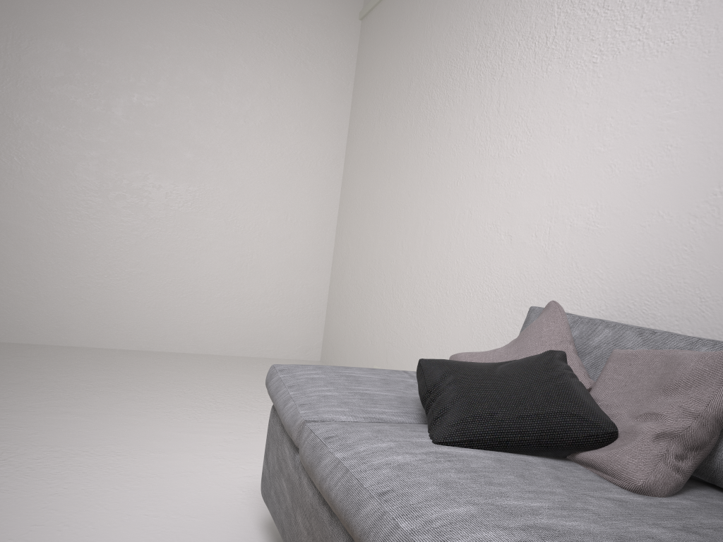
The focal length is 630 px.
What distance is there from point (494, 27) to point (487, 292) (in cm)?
137

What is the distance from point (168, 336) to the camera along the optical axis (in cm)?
485

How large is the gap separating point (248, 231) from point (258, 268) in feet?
1.00

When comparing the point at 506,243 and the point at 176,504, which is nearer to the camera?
the point at 176,504

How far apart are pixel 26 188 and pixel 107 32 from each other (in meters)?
1.28

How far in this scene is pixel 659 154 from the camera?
2.08m

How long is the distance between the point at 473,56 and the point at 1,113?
3.31 metres

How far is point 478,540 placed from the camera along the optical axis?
90cm

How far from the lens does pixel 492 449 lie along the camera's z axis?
52.5 inches

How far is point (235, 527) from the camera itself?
189 cm

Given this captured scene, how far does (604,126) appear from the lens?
7.70ft

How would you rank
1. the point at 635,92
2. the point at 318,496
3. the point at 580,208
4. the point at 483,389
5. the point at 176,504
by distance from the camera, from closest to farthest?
the point at 318,496, the point at 483,389, the point at 176,504, the point at 635,92, the point at 580,208

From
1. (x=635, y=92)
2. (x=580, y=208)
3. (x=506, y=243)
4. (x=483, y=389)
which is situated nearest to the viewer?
(x=483, y=389)

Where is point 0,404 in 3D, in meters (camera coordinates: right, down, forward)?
(-1.79, 0.61, 2.90)

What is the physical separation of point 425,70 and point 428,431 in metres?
3.01

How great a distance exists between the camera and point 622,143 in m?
2.25

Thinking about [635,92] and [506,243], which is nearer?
[635,92]

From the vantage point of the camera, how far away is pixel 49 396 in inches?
123

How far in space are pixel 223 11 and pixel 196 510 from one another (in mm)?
4089

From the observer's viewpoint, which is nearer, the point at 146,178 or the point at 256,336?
the point at 146,178

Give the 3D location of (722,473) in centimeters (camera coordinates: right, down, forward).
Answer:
(69, 42, 129)

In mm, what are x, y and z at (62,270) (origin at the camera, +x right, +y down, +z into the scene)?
(-2359, -8, 4554)

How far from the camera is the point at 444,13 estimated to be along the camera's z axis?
3.78 m
